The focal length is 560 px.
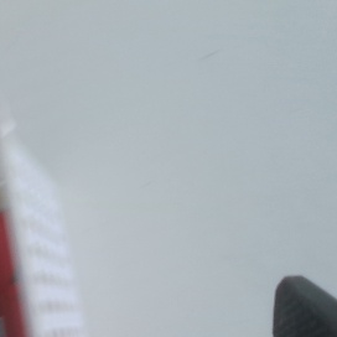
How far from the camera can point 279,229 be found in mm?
389

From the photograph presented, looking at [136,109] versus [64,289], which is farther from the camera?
[136,109]

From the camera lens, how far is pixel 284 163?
1.314ft

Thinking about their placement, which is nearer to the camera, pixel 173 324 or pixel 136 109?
pixel 173 324

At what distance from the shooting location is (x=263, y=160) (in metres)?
0.403

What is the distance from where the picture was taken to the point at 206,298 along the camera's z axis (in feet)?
1.259

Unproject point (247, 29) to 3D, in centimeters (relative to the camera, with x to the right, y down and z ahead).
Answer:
(5.8, -10.3, 42.9)

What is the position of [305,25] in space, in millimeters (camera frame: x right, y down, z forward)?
(98, -104, 423)

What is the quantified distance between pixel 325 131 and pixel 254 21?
9.9 centimetres

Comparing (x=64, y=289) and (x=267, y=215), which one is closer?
(x=64, y=289)

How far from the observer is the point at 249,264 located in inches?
15.20

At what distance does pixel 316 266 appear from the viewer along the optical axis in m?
0.380

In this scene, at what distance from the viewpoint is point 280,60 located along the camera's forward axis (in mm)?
419

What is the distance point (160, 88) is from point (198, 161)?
6.5cm

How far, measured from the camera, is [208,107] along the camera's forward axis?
16.46 inches

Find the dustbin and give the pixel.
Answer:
(49, 269)

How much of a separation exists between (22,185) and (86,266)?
0.119 meters

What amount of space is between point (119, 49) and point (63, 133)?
3.12 inches
